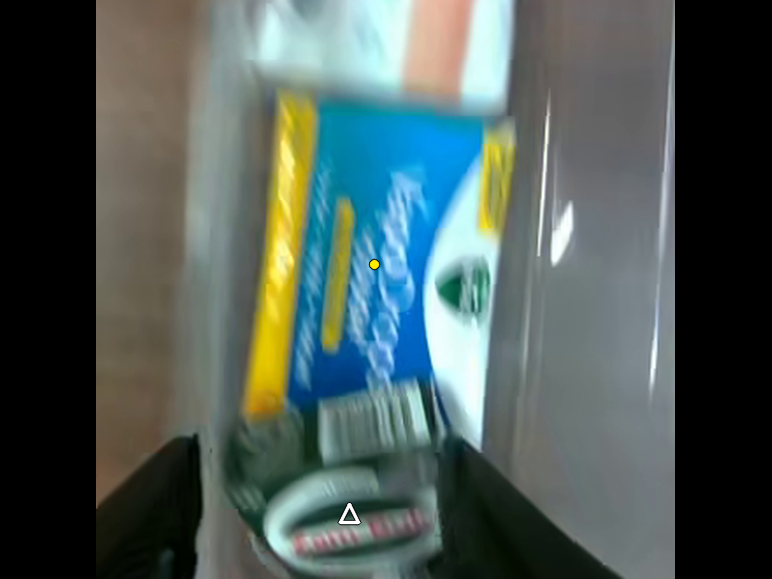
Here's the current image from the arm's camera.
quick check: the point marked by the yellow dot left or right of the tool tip right
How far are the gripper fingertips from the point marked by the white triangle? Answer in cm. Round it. 7
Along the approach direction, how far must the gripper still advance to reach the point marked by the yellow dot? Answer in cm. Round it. 9
